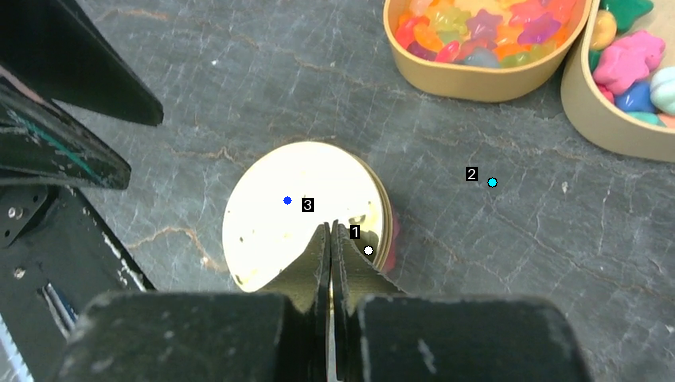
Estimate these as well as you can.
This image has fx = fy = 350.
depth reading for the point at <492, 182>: 20.0 cm
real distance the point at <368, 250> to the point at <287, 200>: 4.6 cm
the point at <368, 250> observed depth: 14.6 cm
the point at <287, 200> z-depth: 16.4 cm
